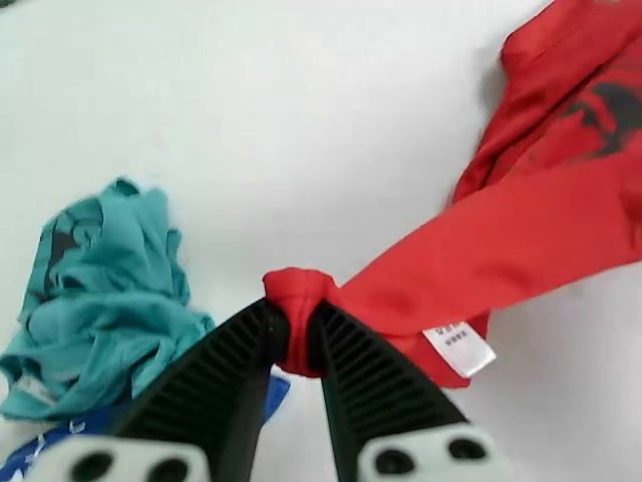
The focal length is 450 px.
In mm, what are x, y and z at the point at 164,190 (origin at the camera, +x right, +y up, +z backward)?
(-128, 41, -372)

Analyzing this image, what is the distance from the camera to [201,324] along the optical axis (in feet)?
1.03

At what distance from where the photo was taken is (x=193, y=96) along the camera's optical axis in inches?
14.79

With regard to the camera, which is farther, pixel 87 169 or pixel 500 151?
pixel 87 169

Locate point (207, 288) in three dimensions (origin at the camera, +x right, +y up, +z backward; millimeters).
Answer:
(-88, -37, -352)

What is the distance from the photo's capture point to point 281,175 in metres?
0.35

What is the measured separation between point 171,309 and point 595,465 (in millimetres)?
286

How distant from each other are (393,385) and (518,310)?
23.4cm

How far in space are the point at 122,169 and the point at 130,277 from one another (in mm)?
108

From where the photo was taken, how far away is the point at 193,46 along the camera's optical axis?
1.250ft

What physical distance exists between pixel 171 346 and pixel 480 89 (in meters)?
0.27

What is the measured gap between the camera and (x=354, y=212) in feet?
1.08

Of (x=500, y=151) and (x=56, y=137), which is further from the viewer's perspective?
(x=56, y=137)

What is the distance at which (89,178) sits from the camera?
39.2 cm

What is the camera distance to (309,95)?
13.76 inches

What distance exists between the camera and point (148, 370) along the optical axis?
285 mm

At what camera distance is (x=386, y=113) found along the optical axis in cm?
33.3

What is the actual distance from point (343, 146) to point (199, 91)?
0.13m

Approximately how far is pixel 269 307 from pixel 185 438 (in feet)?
0.16

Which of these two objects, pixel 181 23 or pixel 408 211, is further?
pixel 181 23

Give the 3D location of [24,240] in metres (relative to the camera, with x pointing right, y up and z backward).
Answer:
(-0.261, 0.000, -0.401)
